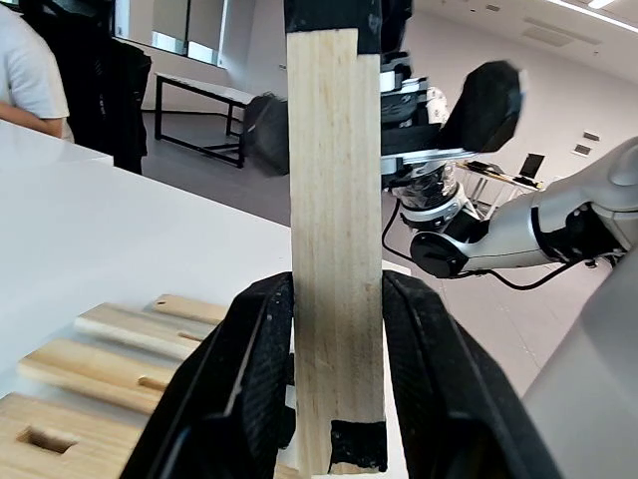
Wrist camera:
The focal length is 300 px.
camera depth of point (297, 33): 9.2 cm.
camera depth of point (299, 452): 10.2 cm.
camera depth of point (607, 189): 25.5 cm.
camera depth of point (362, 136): 9.1 cm.
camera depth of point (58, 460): 19.1 cm.
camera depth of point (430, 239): 37.0 cm.
